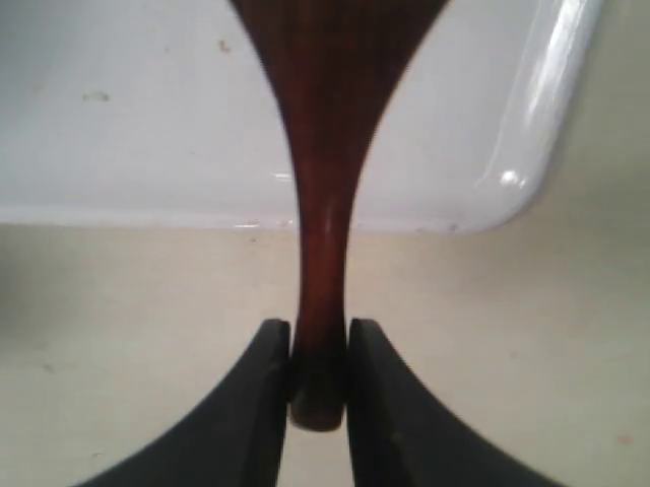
camera range to the tray at pixel (132, 122): 166mm
sensor-to-surface at (67, 388) distance: 212mm
the surface at (500, 294) observed depth: 230mm
the spoon at pixel (322, 204) z-depth: 90mm
the surface at (500, 294) to the tray at pixel (132, 122) straight line: 171mm
farthest of the surface at (266, 361) and the surface at (234, 60): the surface at (234, 60)
